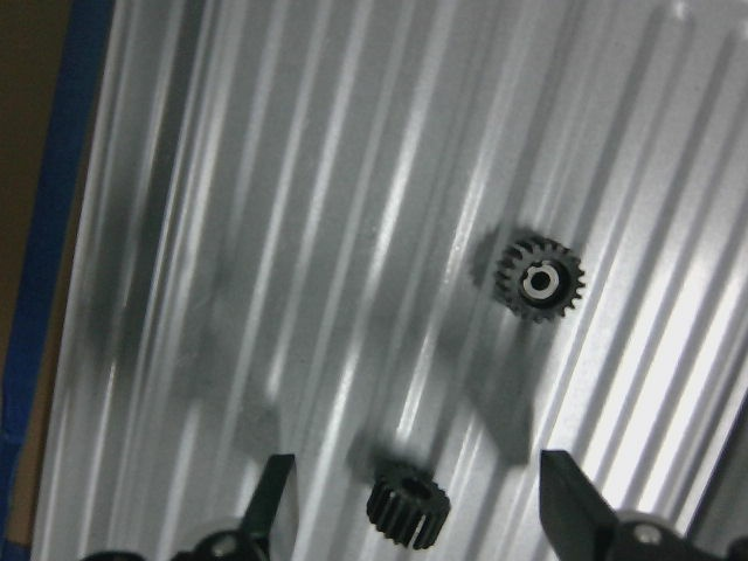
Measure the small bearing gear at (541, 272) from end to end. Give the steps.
Real span: about 2.1 cm
Endpoints: (529, 319), (550, 240)
Apparent span = sqrt((550 - 529)^2 + (319 - 240)^2) = 82 px
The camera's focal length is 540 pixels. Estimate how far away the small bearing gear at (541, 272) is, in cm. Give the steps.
Depth = focal length * real span / apparent span = 540 * 2.1 / 82 = 13.8 cm
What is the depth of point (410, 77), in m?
0.14
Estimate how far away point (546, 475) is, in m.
0.14
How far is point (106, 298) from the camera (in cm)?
15.0
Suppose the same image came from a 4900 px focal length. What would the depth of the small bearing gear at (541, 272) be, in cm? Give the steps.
Depth = focal length * real span / apparent span = 4900 * 2.1 / 82 = 125.5 cm
